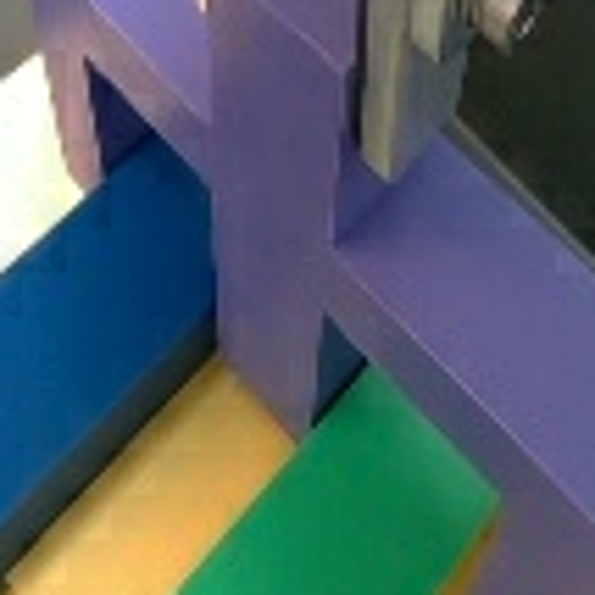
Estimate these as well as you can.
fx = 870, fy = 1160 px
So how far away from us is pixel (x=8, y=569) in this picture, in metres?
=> 0.204 metres, roughly.
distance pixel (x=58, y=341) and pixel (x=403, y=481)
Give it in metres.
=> Somewhere around 0.083 metres.
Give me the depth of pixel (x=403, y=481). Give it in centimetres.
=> About 19.5 centimetres from the camera.
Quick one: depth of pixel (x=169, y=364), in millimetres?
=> The depth is 211 millimetres.
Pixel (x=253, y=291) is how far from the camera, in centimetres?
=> I'd say 19.4 centimetres.
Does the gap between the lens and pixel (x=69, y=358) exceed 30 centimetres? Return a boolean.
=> False
